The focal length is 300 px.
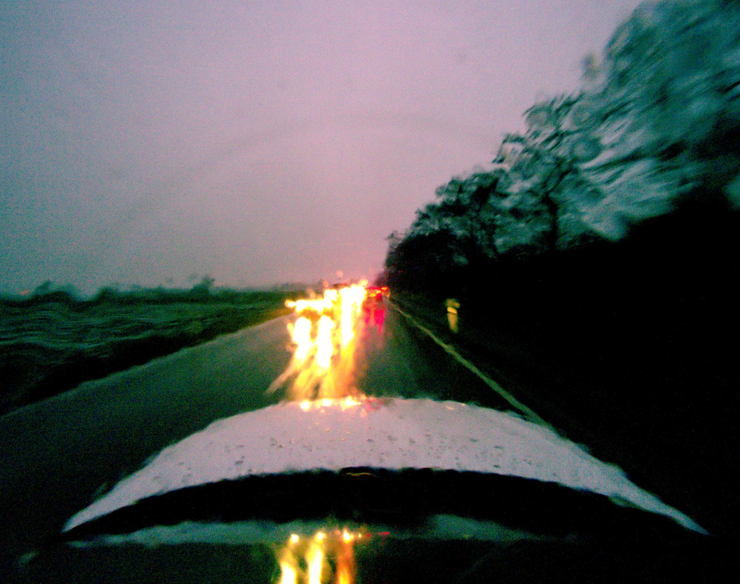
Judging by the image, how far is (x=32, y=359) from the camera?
11907mm

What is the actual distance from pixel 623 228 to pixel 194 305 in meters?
14.1

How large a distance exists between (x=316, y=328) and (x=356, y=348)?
11114 millimetres

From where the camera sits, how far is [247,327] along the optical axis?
13.5 m

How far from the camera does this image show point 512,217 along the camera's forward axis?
1626cm

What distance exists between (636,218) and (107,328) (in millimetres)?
30624

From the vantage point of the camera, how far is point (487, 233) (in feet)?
61.3

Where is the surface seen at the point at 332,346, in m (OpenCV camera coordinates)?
(-0.93, 1.33, 7.45)

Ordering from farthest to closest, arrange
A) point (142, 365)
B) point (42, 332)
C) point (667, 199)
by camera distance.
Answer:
1. point (42, 332)
2. point (667, 199)
3. point (142, 365)

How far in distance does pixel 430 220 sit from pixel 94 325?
3096 centimetres

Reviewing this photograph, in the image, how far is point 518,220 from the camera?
20029 millimetres

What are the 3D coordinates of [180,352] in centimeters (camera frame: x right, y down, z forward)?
(-516, 161, 811)

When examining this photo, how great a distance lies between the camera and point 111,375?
20.0ft

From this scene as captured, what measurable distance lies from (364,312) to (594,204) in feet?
54.4

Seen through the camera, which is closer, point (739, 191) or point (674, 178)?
point (674, 178)

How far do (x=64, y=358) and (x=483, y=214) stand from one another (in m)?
25.6

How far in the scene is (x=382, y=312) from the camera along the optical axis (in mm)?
24086

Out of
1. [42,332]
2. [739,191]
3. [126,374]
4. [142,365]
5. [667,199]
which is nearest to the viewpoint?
[126,374]

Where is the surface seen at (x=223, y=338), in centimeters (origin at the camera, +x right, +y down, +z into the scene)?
(-496, 156, 1009)

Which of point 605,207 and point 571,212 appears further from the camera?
point 605,207

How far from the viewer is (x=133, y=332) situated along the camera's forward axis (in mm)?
18654

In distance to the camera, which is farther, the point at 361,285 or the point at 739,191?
the point at 361,285

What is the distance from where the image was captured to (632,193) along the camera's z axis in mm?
9484
